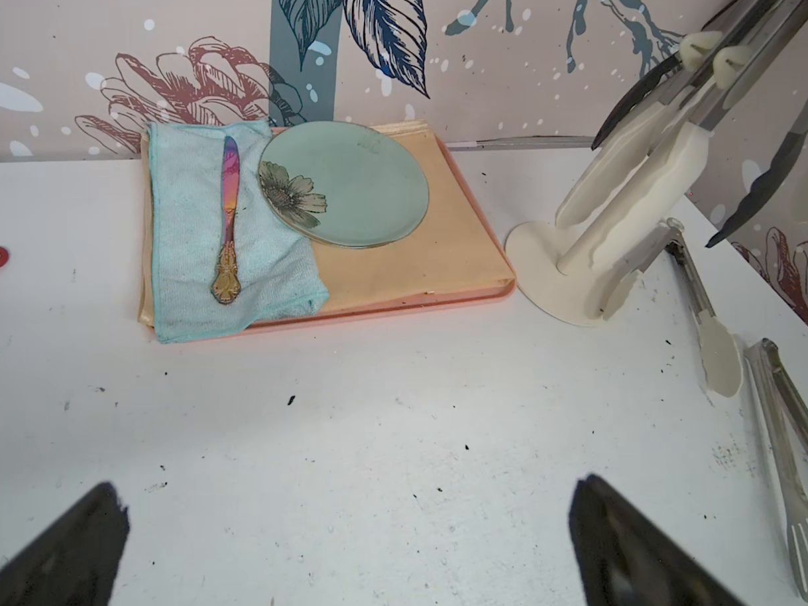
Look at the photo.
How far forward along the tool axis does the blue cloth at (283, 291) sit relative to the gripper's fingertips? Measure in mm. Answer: roughly 269 millimetres
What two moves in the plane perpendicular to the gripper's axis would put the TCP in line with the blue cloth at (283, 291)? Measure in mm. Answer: left 49 millimetres and down 119 millimetres
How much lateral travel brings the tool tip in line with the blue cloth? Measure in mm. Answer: left 49 millimetres
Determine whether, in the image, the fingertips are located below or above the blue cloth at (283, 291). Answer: below
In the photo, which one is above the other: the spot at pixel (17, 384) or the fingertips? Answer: the spot at pixel (17, 384)
